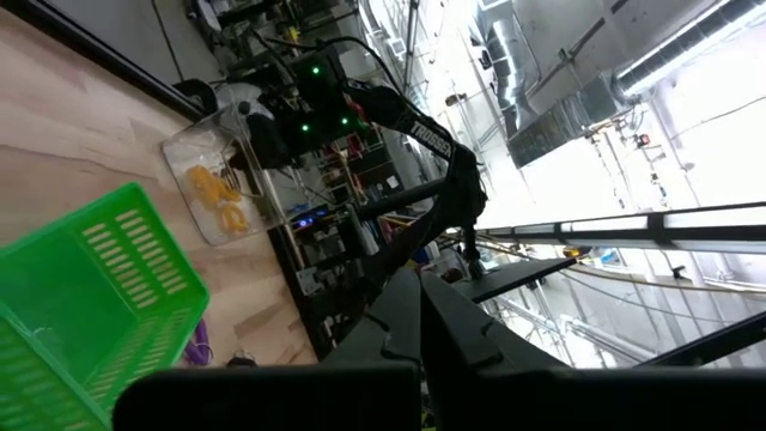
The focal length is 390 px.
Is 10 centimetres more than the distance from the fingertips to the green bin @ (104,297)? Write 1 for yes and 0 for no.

0

